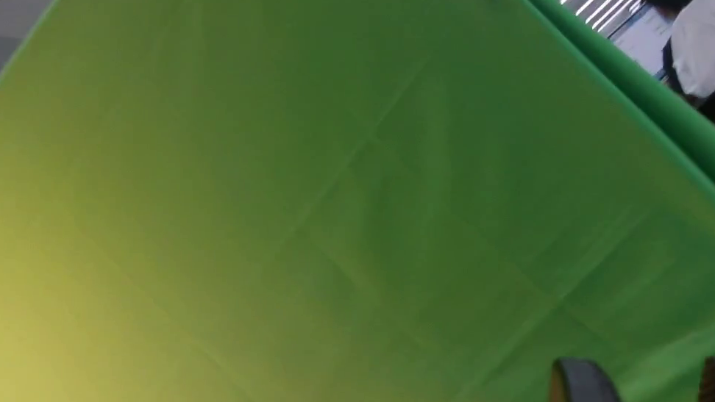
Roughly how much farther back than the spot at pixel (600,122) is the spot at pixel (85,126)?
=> The spot at pixel (85,126) is farther by 16.3 cm.
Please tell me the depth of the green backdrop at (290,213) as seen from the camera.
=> 74.2 cm or so.
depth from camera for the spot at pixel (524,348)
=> 68.4 cm or so.
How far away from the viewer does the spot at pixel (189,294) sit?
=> Estimated at 79.1 cm.
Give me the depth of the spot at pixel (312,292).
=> 74.2 cm, roughly.
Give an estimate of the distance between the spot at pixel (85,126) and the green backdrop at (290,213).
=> Best guess: 27.0 cm.
